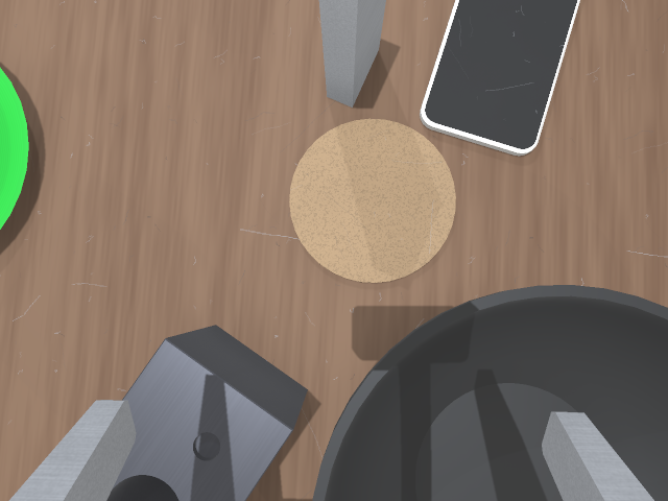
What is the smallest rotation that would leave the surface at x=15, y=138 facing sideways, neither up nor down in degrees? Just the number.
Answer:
75
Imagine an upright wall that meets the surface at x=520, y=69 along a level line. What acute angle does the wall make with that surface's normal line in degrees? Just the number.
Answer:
0
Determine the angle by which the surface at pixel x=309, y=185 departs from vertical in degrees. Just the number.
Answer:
90
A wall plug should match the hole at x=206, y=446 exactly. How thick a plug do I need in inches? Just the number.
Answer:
0.5
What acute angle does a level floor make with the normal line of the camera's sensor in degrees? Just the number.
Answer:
85
